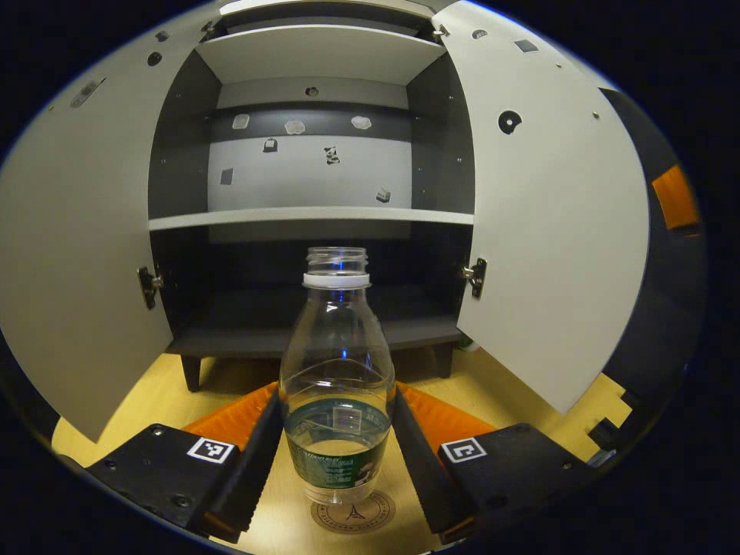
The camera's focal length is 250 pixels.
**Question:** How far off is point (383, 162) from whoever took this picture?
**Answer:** 541 millimeters

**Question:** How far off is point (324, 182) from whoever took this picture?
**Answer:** 518 millimeters

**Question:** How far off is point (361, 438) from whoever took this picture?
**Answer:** 101 millimeters

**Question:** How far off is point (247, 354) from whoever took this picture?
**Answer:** 280 millimeters

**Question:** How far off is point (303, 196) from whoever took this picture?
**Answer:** 514 millimeters

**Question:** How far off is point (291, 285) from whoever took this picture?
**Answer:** 523 millimeters

